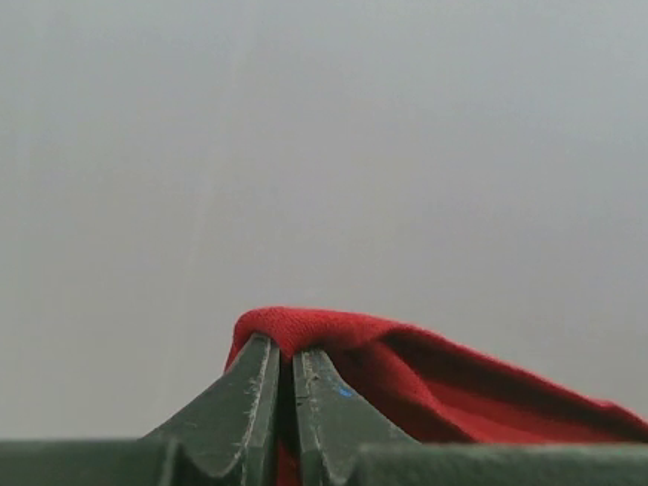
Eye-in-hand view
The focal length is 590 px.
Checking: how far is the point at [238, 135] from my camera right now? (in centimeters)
approx. 63.8 centimeters
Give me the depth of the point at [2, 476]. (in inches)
approx. 1.2 inches
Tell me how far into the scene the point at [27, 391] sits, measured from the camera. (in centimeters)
approx. 68.2 centimeters
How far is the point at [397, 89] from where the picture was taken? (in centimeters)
approx. 66.6 centimeters
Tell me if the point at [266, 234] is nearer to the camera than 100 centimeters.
yes
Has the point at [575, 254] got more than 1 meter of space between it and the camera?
no
